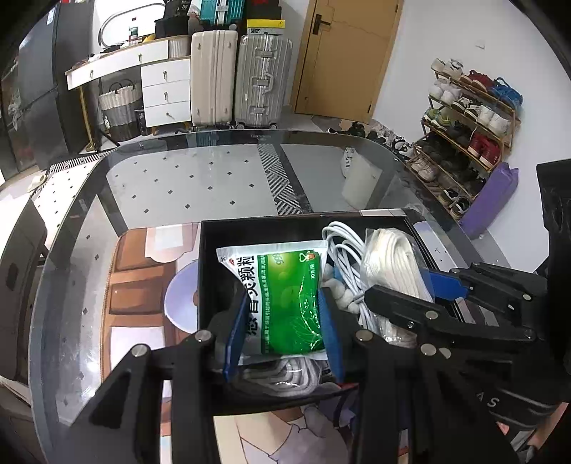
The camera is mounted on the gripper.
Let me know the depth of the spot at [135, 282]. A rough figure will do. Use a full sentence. The z-distance from the camera to the spot at [135, 282] is 17cm.
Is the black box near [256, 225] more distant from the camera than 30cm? no
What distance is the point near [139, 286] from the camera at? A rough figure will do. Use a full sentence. The distance between the camera and the point near [139, 286] comes out to 17cm.
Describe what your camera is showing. Gripper fingers reach over an open black box holding a green and white packet and bundled white cables on a glass table, with suitcases, drawers, a door and a shoe rack in the background.
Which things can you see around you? I can see a black box, a green and white packet, white cables, a glass table, suitcases, white drawers, a wooden door and a rack of shoes.
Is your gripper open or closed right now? It looks partly open.
